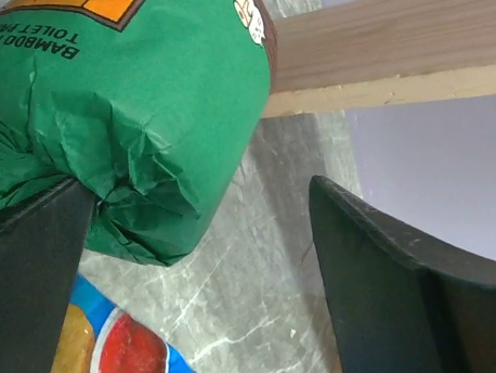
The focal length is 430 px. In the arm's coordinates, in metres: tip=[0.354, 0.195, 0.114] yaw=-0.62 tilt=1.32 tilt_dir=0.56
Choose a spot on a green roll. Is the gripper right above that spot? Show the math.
Green roll: pixel (120, 76)
Where the gripper would land: (199, 183)
Offset right in the image ≈ -0.042 m
Offset up in the image ≈ 0.026 m
Image right, in the arm's axes = (cos(yaw), sin(yaw)) = (cos(-0.62), sin(-0.62)) = (0.814, -0.581)
Image up, in the arm's axes = (-sin(yaw), cos(yaw)) = (0.581, 0.814)
Move = offset right × image right + offset up × image up = -0.042 × (0.814, -0.581) + 0.026 × (0.581, 0.814) = (-0.019, 0.046) m
New position = tip + move = (0.354, 0.195) + (-0.019, 0.046) = (0.335, 0.241) m
Length of the move = √((-0.019)² + 0.046²) = 0.050 m
Lined up (within 0.02 m)? 0.050 ≥ 0.02, so no
